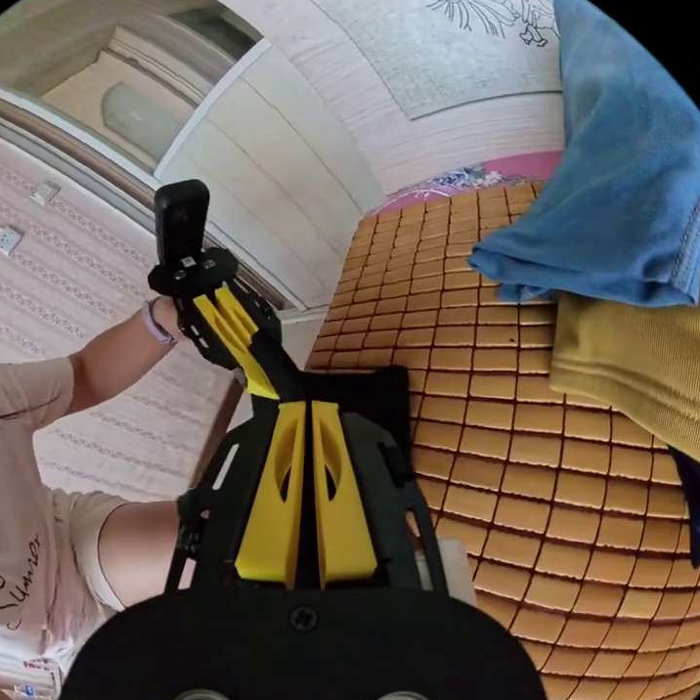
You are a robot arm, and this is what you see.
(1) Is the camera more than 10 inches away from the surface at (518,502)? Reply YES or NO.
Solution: NO
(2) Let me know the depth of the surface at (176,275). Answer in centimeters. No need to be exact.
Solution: Close to 19 centimeters.
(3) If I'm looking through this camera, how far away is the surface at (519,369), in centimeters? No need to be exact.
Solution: Its depth is about 23 centimeters.
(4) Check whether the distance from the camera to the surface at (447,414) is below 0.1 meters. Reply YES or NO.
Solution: NO
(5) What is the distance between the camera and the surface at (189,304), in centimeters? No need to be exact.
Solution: 19 centimeters from the camera.
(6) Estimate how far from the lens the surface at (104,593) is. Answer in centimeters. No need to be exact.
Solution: Around 23 centimeters.
